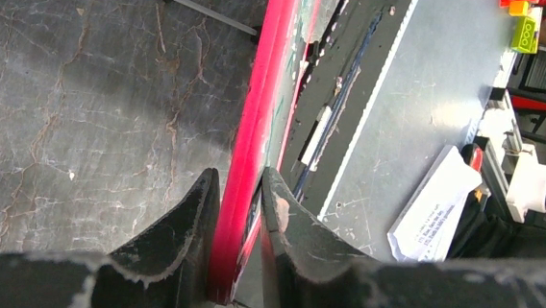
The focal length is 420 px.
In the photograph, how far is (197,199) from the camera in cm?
11.2

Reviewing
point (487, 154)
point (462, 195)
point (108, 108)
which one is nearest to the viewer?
point (108, 108)

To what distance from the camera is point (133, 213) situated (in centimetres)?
30.8

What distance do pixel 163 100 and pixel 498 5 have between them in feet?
2.463

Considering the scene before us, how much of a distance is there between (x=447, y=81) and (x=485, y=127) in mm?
223

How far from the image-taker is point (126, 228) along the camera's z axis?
30.6 cm

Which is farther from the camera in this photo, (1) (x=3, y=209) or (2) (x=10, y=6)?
(1) (x=3, y=209)

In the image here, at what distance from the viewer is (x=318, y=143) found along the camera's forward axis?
460mm

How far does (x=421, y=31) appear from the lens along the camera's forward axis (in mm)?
590

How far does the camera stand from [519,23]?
34.95 inches

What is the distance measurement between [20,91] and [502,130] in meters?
0.873

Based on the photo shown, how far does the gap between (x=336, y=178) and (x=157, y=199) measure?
0.243 metres

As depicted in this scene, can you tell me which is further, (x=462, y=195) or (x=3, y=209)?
(x=462, y=195)

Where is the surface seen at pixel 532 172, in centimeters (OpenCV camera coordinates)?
(60.7, 4.1, 102.3)

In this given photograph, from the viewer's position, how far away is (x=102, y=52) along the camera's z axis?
26.3 centimetres

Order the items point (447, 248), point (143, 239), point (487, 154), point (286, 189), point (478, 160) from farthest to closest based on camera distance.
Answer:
1. point (487, 154)
2. point (478, 160)
3. point (447, 248)
4. point (286, 189)
5. point (143, 239)

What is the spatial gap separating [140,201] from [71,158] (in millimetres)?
65

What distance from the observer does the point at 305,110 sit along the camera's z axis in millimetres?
435

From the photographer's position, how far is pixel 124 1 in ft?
0.874

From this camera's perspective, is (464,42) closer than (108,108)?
No

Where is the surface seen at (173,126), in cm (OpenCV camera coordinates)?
(-7.8, -2.2, 31.7)

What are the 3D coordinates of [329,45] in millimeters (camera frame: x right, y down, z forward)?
(59, -116, 441)

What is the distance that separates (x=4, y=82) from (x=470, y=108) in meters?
0.772
